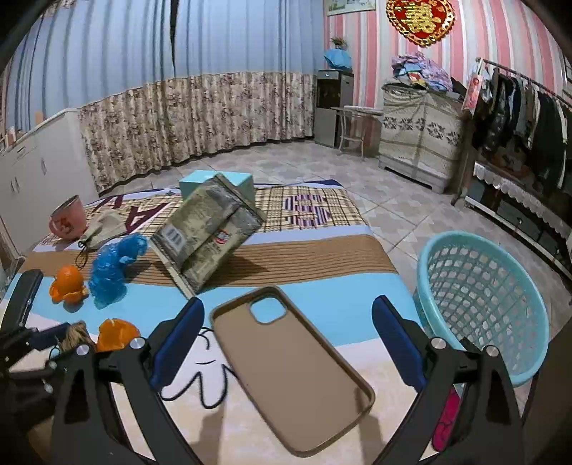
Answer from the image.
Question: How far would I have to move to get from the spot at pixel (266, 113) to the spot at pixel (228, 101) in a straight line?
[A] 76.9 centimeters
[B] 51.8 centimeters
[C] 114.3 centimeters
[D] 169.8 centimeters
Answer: [B]

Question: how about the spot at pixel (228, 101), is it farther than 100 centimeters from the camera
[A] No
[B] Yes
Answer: [B]

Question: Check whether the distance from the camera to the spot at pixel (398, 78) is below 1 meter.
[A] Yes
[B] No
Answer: [B]

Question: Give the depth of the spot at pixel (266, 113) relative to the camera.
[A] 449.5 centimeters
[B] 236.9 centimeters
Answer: [B]

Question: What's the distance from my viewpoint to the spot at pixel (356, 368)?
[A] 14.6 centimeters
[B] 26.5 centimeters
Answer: [A]

